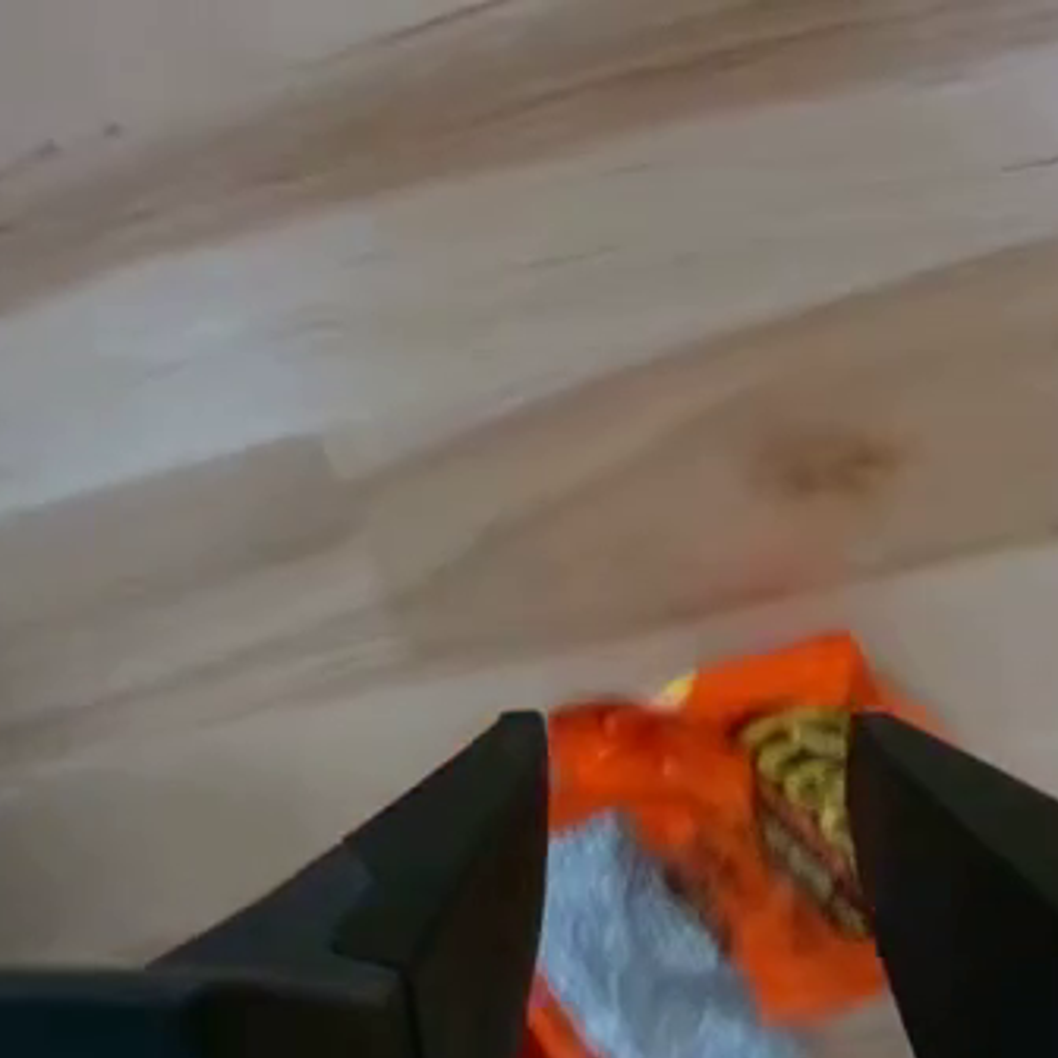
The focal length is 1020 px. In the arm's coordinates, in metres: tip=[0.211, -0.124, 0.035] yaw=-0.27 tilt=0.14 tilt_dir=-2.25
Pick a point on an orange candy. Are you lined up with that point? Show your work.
Orange candy: at (763, 785)
Spot straight below the gripper: (694, 558)
Gap right in the picture ~ 0.010 m
Gap up in the picture ~ -0.026 m
Picture right, in the arm's axes = (cos(yaw), sin(yaw)) = (cos(-0.27), sin(-0.27)) = (0.964, -0.267)
Picture up, in the arm's axes = (-sin(yaw), cos(yaw)) = (0.267, 0.964)
Move = gap right * picture right + gap up * picture up = 0.010 * (0.964, -0.267) + (-0.026) * (0.267, 0.964) = (0.003, -0.028) m
Goal = tip + move = (0.211, -0.124) + (0.003, -0.028) = (0.214, -0.152) m
Length of the move = sqrt(0.003**2 + (-0.028)**2) = 0.028 m
Lined up (within 0.02 m)? 0.028 >= 0.02, so no
